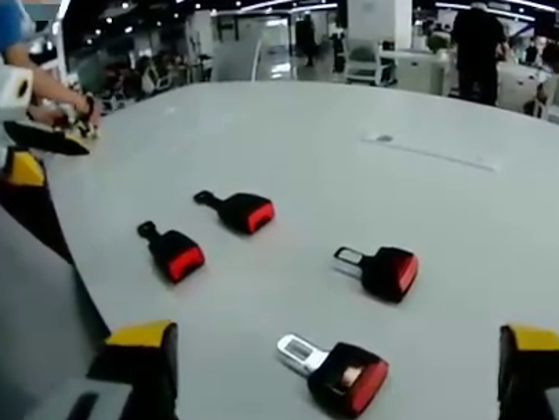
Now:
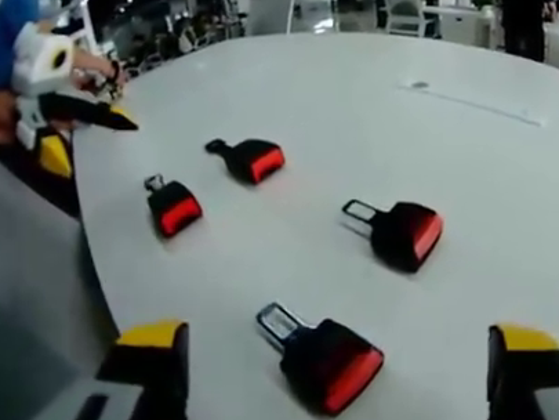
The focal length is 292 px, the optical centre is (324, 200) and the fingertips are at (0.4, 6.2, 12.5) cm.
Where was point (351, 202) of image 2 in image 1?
[341, 249]
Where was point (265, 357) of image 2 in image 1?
[289, 379]
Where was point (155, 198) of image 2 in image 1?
[155, 246]
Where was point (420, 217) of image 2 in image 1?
[401, 258]
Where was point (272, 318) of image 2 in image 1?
[290, 347]
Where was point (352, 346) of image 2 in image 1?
[364, 360]
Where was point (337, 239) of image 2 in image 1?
[330, 281]
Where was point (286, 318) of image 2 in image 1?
[302, 346]
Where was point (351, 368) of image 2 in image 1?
[366, 377]
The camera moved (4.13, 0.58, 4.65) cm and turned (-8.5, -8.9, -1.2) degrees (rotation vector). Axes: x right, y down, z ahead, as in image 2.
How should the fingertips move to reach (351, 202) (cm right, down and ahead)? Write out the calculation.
In image 1: (341, 249)
Lens distortion: small
With the camera's turn undone = (341, 249) rotated by (8.5, 8.9, 1.2) degrees = (386, 207)
Shift in x = 386 - 351 = 35 px
Pixels from centre = 386 - 324 = 62 px
Depth = (focal length * move right - pixels from centre * move ahead) / shift = (292 * 4.13 - 62 * 4.65) / 35 = (1205.96 - 288.3) / 35 = 917.66 / 35 = 26.2 cm
Right of the camera = (x - centre x) * depth / focal length = (351 - 324) * 26.2 / 292 = 2.4 cm
Down from the camera = (y - centre y) * depth / focal length = (202 - 200) * 26.2 / 292 = 0.2 cm
Offset = (right, down, depth) - fingertips = (2.4, 0.2, 26.2) - (0.4, 6.2, 12.5) = (2.0, -6.0, 13.7) cm
Would the fingertips close on that exact spot? no
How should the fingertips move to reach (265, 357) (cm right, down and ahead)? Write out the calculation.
In image 1: (289, 379)
Lens distortion: large, but it mostly cancels out here
With the camera's turn undone = (289, 379) rotated by (8.5, 8.9, 1.2) degrees = (332, 323)
Shift in x = 332 - 265 = 67 px
Pixels from centre = 332 - 324 = 8 px
Depth = (focal length * move right - pixels from centre * move ahead) / shift = (292 * 4.13 - 8 * 4.65) / 67 = (1205.96 - 37.2) / 67 = 1168.76 / 67 = 17.4 cm
Right of the camera: about -4.0 cm
Down from the camera: about 10.5 cm
Offset = (right, down, depth) - fingertips = (-4.0, 10.5, 17.4) - (0.4, 6.2, 12.5) = (-4.4, 4.3, 4.9) cm
Would the fingertips close on that exact spot? no
